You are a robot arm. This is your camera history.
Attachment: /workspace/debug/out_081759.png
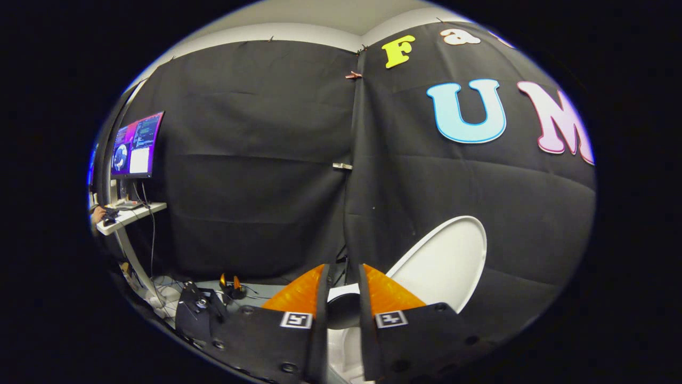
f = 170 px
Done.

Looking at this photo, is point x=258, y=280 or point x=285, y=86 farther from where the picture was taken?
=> Point x=258, y=280
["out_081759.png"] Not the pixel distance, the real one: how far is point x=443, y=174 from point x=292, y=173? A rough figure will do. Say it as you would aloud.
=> Twenty-eight inches
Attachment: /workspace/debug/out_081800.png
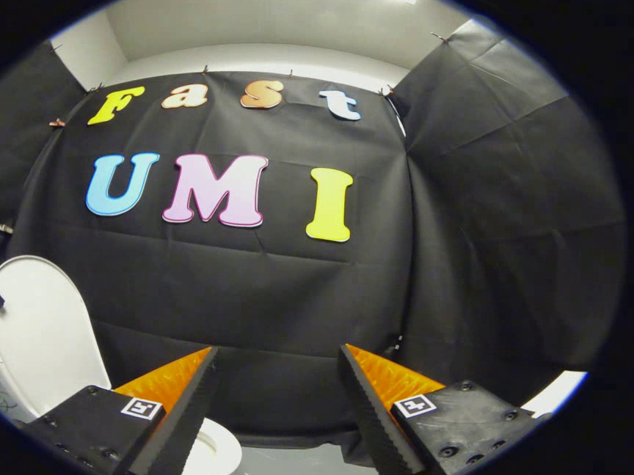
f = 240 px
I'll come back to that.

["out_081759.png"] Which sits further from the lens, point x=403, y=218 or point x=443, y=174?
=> Point x=403, y=218
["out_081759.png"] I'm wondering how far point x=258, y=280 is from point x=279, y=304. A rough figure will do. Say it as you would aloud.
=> Fifty-seven inches
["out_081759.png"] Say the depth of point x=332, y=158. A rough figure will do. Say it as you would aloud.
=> Thirty-seven inches
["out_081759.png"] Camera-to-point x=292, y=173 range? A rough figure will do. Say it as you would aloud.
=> Thirty-four inches
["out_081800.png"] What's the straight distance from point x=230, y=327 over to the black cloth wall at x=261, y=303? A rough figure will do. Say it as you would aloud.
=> Five inches
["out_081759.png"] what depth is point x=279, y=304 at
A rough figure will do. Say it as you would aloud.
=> Three inches
